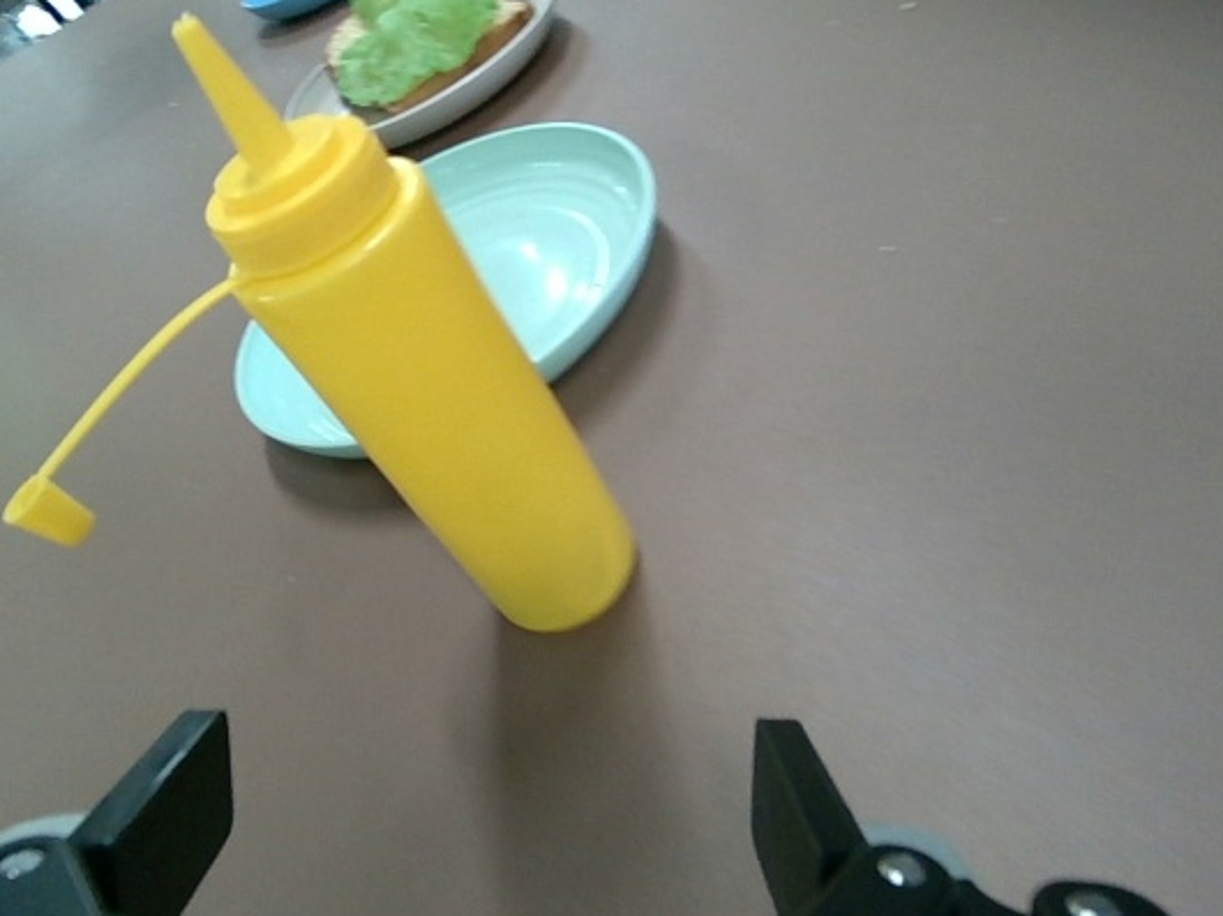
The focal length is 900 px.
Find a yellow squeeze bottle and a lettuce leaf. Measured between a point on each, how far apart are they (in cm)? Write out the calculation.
Yellow squeeze bottle: at (351, 271), depth ≈ 17.4 cm
Lettuce leaf: at (428, 14), depth ≈ 55.2 cm
Difference in the image plane ≈ 22.3 cm
Depth difference = 55.2 - 17.4 = 37.8 cm
Straight-line distance = √(difference in the image plane² + depth difference²) = √(22.3² + 37.8²) = 43.9 cm
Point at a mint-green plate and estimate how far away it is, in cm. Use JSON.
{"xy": [550, 201], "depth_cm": 41.3}
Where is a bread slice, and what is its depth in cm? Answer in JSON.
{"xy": [515, 10], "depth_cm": 56.2}
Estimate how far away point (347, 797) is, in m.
0.254
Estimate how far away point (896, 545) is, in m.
0.236
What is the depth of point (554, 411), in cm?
22.5
